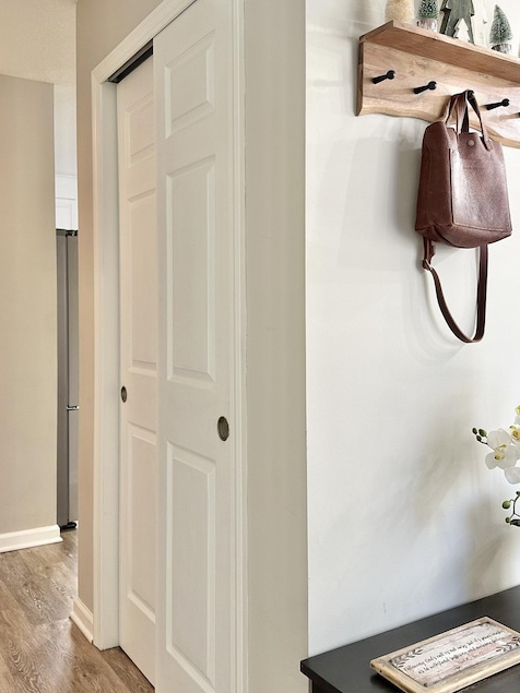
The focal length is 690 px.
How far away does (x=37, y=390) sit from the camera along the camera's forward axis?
364 cm

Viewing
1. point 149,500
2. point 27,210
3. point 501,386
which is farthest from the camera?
point 27,210

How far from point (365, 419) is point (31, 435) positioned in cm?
258

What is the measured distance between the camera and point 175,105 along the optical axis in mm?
1929

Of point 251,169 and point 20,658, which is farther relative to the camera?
point 20,658

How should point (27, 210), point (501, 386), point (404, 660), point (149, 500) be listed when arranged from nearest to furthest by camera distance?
point (404, 660) → point (501, 386) → point (149, 500) → point (27, 210)

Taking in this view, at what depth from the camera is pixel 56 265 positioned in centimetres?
377

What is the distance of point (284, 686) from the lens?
1.52m

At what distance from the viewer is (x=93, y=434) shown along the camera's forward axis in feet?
8.53

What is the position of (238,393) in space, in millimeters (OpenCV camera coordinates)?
(-51, 110, 1639)

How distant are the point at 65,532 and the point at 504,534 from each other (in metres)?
2.81

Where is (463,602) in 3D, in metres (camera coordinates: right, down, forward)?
(0.48, 0.61, 1.70)

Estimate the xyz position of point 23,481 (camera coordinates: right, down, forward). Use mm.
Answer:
(-1241, 709, 3611)

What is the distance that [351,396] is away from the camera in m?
1.49

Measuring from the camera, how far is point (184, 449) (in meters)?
1.93

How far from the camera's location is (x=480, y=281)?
167cm

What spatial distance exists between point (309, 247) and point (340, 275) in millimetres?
98

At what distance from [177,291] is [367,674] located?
3.49 ft

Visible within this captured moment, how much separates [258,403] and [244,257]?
342 millimetres

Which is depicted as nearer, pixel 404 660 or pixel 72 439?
pixel 404 660

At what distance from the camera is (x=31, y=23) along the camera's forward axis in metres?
2.87

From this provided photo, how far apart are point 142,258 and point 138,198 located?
0.21m

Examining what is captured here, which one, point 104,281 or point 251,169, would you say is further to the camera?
point 104,281
